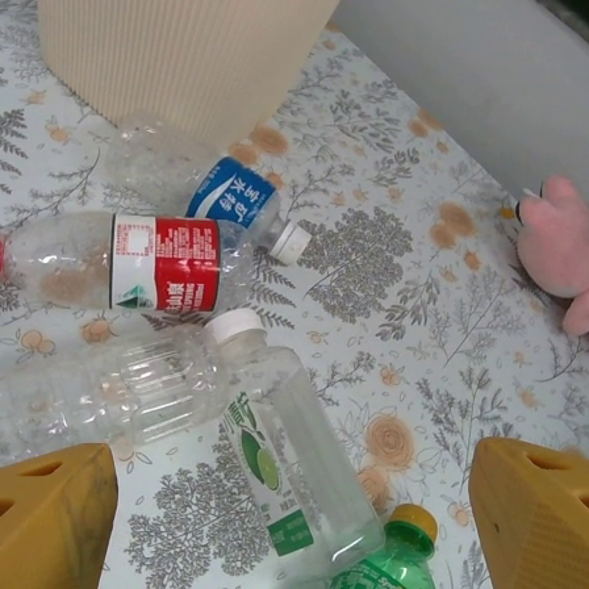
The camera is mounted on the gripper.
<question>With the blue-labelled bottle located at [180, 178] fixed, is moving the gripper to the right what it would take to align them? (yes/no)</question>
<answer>No</answer>
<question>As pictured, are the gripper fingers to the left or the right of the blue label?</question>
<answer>right</answer>
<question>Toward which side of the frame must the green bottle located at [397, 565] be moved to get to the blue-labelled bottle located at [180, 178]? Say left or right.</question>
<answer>left</answer>
